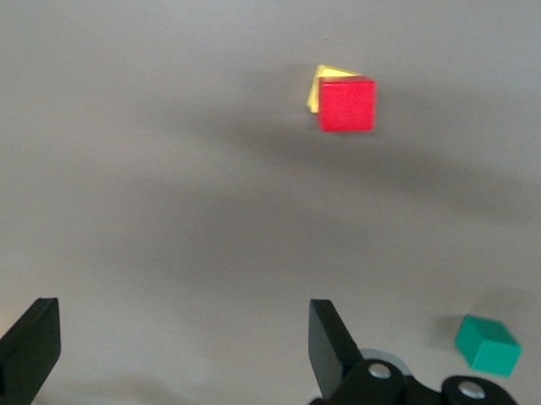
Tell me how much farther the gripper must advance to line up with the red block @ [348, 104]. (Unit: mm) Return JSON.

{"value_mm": 250}

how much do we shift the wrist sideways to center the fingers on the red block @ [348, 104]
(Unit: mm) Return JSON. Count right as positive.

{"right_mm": 140}

